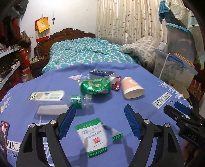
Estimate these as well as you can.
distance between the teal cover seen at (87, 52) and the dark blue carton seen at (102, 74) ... 33 inches
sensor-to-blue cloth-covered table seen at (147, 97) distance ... 11 inches
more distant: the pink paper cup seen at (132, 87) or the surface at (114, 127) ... the pink paper cup seen at (132, 87)
